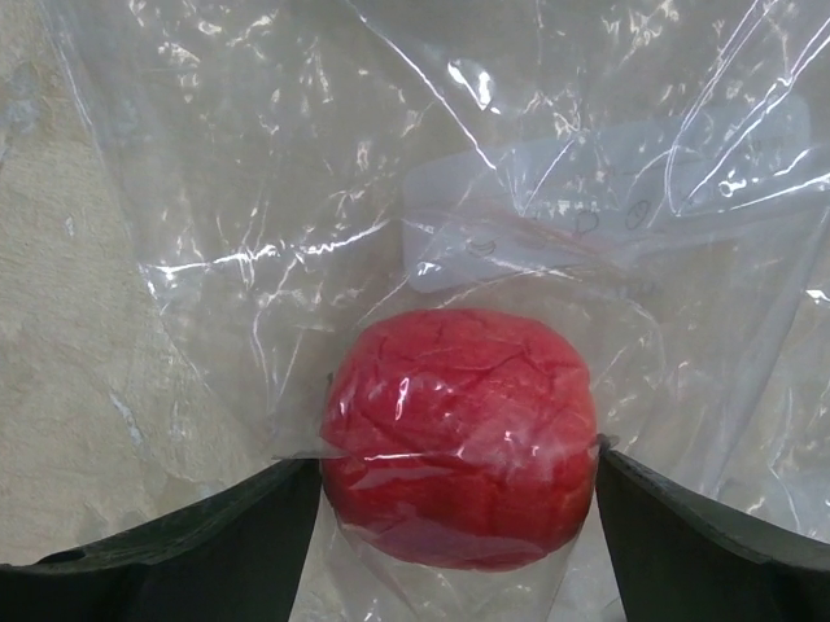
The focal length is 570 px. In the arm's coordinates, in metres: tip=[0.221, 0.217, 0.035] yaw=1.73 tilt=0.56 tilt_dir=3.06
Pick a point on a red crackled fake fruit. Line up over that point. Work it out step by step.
Red crackled fake fruit: pixel (462, 430)
Where the gripper would land: (453, 456)
Error right in the picture ≈ -0.002 m
Error up in the picture ≈ 0.019 m
Picture right, in the arm's axes = (cos(yaw), sin(yaw)) = (cos(1.73), sin(1.73)) = (-0.159, 0.987)
Picture up, in the arm's axes = (-sin(yaw), cos(yaw)) = (-0.987, -0.159)
Move = error right · picture right + error up · picture up = -0.002 · (-0.159, 0.987) + 0.019 · (-0.987, -0.159) = (-0.018, -0.005) m
New position = tip + move = (0.221, 0.217) + (-0.018, -0.005) = (0.203, 0.212) m
Length of the move = √((-0.018)² + (-0.005)²) = 0.019 m
Lined up before moving (within 0.02 m)? 0.019 < 0.02, so yes
